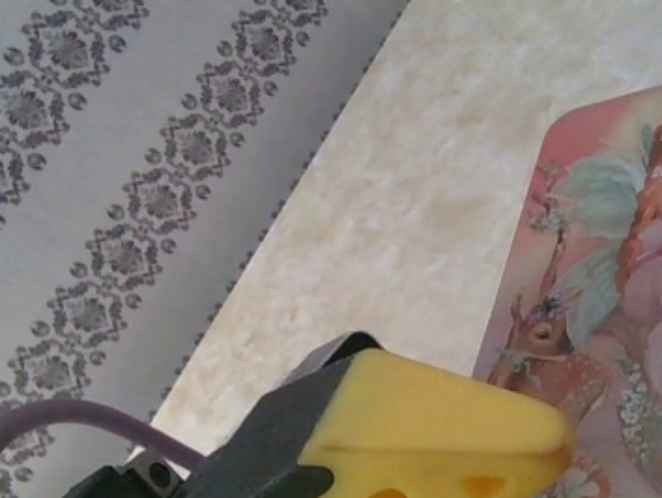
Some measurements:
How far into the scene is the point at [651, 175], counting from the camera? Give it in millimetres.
About 265 millimetres from the camera.
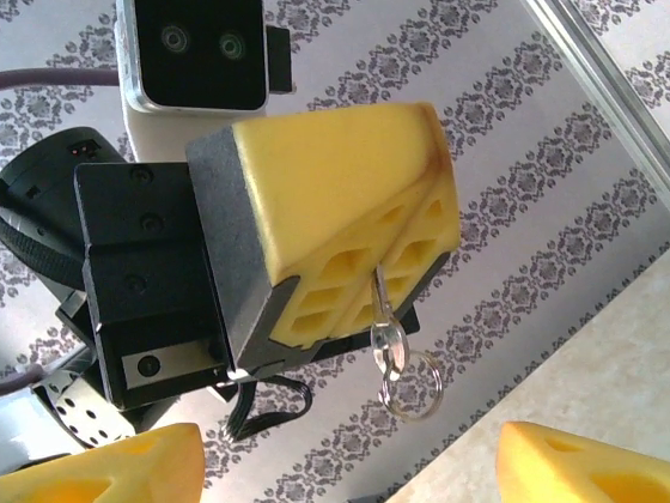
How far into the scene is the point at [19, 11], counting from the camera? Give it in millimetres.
About 655 millimetres from the camera.
